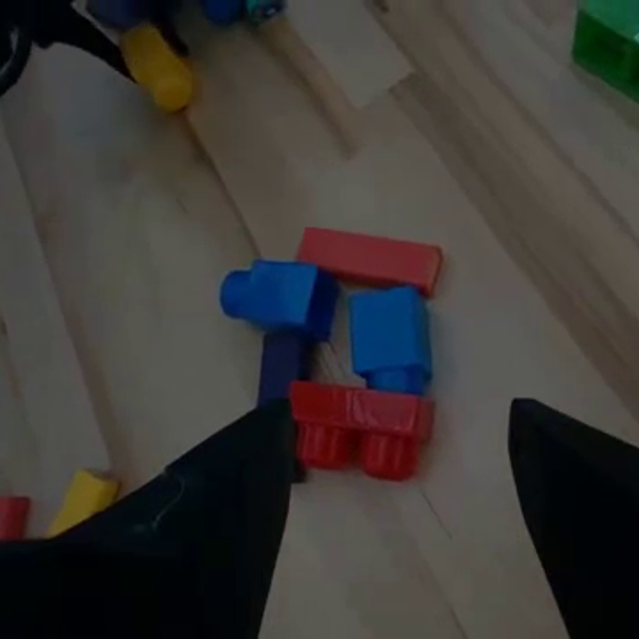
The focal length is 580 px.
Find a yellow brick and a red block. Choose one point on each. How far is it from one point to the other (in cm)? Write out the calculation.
Yellow brick: at (91, 494), depth ≈ 31.7 cm
Red block: at (368, 260), depth ≈ 29.9 cm
Offset in the image plane ≈ 19.8 cm
Depth offset = 31.7 - 29.9 = 1.8 cm
Distance = sqrt(offset in the image plane^2 + depth offset^2) = sqrt(19.8^2 + 1.8^2) = 19.9 cm
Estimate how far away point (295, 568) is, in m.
0.28
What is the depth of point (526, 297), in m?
0.28
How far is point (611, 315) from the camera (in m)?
0.27
